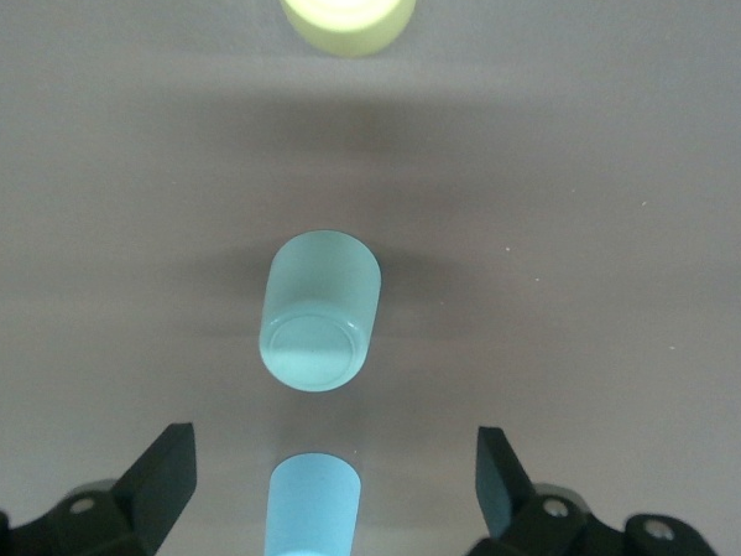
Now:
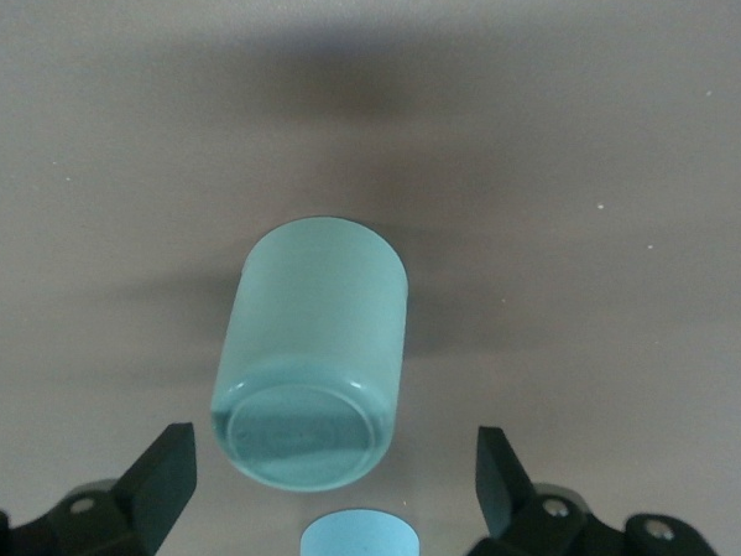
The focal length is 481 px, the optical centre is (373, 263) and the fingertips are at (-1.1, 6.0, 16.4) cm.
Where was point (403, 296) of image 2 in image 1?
[378, 291]
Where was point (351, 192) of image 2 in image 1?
[351, 215]
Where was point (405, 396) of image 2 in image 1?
[368, 365]
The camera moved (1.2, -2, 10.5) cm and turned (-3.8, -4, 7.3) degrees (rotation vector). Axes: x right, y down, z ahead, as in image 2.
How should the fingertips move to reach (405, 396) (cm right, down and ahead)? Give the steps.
Same point in image 1: (368, 365)
Lens distortion: small
With the camera's turn undone = (368, 365) rotated by (3.8, 4, -7.3) degrees = (412, 330)
Disparity in y = 330 - 396 = -66 px
Pixels from centre = 330 - 263 = 67 px
Depth = (focal length × move down - pixels from centre × move ahead) / disparity = (481 × (-2) - 67 × 10.5) / (-66) = (-962 - 703.5) / (-66) = -1665.5 / (-66) = 25.2 cm
Right of the camera = (x - centre x) × depth / focal length = (405 - 373) × 25.2 / 481 = 1.7 cm
Down from the camera = (y - centre y) × depth / focal length = (396 - 263) × 25.2 / 481 = 7.0 cm
Offset = (right, down, depth) - fingertips = (1.7, 7.0, 25.2) - (-1.1, 6.0, 16.4) = (2.8, 1.0, 8.8) cm
Between the fingers? no
